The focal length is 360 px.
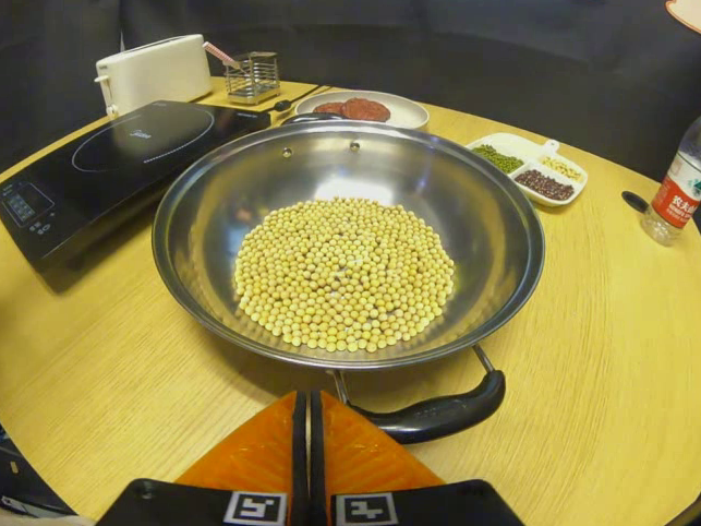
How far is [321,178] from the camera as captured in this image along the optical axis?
0.32 meters

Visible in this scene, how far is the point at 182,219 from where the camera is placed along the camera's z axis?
0.22m

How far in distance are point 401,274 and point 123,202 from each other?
0.24 metres

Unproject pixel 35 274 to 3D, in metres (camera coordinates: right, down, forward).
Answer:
(-0.302, 0.017, 0.236)

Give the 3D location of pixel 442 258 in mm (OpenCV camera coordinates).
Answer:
(73, -4, 269)

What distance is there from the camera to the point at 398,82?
62.2cm

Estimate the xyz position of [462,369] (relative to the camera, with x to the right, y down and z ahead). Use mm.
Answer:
(76, 80, 215)

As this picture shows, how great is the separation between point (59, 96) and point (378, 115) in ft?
3.88

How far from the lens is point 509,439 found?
6.98 inches

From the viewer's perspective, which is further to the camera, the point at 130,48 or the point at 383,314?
the point at 130,48

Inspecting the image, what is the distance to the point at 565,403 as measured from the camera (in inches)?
7.62

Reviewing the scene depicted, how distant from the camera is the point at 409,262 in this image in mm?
266

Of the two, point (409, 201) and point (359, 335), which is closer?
point (359, 335)

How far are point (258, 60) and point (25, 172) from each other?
0.48 m

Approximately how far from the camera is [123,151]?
31.6 cm

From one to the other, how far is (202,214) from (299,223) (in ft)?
0.27

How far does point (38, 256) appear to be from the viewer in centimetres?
19.3

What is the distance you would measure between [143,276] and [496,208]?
29.0 cm

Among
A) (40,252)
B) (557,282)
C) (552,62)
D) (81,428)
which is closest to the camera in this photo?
(81,428)

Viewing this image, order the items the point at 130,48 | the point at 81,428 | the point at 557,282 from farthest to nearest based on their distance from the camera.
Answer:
the point at 130,48 → the point at 557,282 → the point at 81,428

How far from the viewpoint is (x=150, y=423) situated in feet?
0.55

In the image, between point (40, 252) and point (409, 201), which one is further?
point (409, 201)

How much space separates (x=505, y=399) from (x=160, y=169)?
1.193ft
